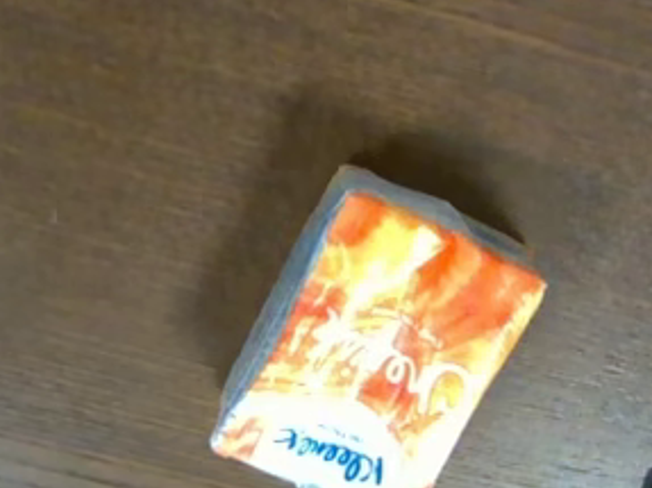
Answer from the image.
Input: Could you estimate how far point (162, 391) is from the camera? Answer in mm. Digits only.
Output: 205
Input: Could you estimate how far point (67, 96) is from the camera? Answer in mm. Digits only.
Output: 182
Input: Could you estimate how far point (135, 212) is from the camera? Answer in mm. Digits only.
Output: 190
